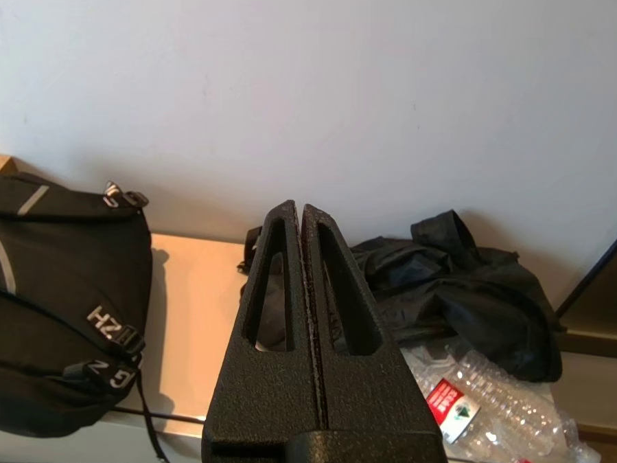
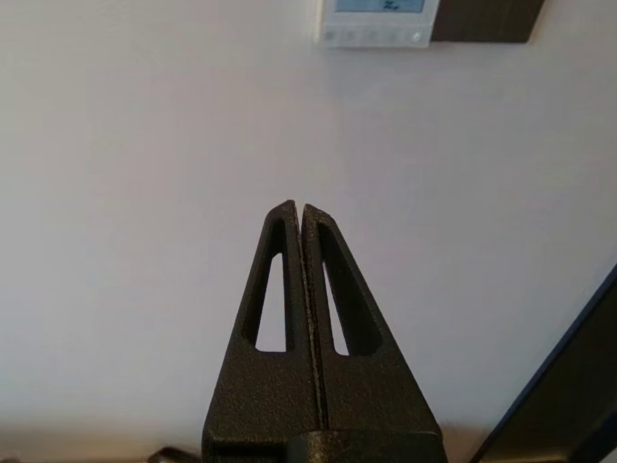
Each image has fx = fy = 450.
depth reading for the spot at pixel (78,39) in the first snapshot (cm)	57.8
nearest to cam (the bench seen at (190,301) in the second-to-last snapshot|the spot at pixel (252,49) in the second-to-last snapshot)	spot at pixel (252,49) in the second-to-last snapshot
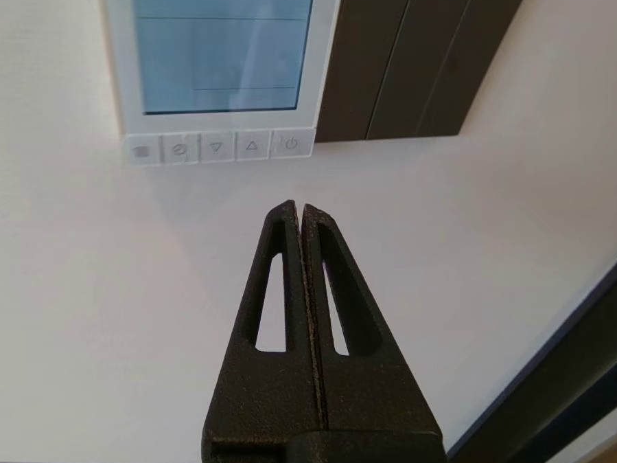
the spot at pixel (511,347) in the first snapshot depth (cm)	64.1
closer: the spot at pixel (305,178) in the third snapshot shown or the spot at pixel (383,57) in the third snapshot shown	spot at pixel (383,57) in the third snapshot shown
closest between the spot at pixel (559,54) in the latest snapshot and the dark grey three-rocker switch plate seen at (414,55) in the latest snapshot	dark grey three-rocker switch plate seen at (414,55) in the latest snapshot
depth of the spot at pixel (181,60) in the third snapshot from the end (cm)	59.5
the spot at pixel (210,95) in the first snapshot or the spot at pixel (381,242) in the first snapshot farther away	spot at pixel (381,242) in the first snapshot
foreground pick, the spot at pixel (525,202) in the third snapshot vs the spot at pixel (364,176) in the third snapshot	spot at pixel (364,176) in the third snapshot
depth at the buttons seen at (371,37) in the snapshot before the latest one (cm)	35.9
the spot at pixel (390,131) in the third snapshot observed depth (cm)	23.5
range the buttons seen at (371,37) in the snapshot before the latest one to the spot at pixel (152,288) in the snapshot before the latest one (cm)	34.3
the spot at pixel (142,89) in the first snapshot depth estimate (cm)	62.7
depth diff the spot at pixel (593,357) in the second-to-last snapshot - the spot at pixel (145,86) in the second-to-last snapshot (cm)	38.6
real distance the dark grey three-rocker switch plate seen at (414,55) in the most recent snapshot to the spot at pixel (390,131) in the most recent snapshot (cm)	4.0
